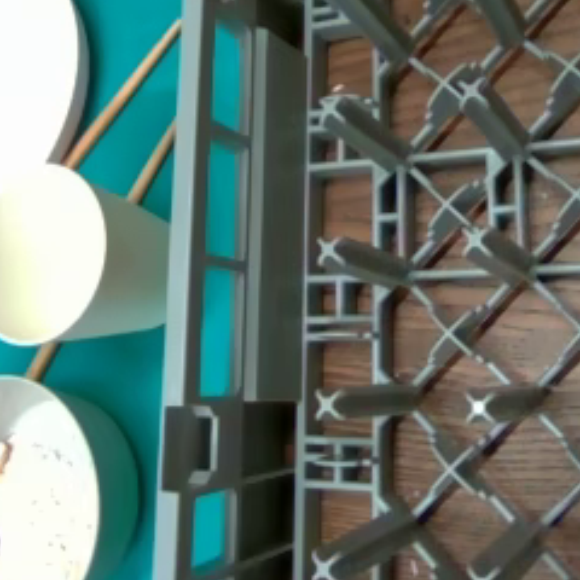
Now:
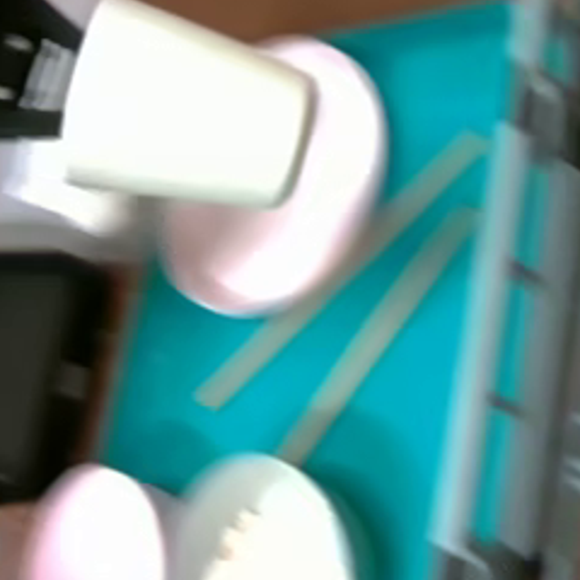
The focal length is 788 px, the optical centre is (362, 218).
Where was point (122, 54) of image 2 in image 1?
moved
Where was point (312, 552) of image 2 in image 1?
[65, 463]
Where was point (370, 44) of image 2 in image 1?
out of view
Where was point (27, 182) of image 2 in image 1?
out of view
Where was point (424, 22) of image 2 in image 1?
out of view
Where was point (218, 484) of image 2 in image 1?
out of view
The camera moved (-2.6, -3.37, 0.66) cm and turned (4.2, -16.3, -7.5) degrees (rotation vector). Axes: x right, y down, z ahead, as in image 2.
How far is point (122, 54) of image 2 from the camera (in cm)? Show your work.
Same point in image 1: it moved, so can't triangulate
Estimated depth ≈ 25.7 cm
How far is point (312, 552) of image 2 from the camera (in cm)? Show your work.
Same point in image 1: (65, 463)
Lens distortion: small
Without the rotation = (65, 463) rotated by (-4.2, 16.3, 7.5) degrees = (267, 484)
Parallax in y = 484 - 552 = -68 px
Pixels from centre = 484 - 218 = 266 px
Depth = (focal length · move down - pixels from centre · move ahead) / parallax = (788 · (-3.37) - 266 · 0.66) / (-68) = (-2655.56 - 175.56) / (-68) = -2831.12 / (-68) = 41.6 cm
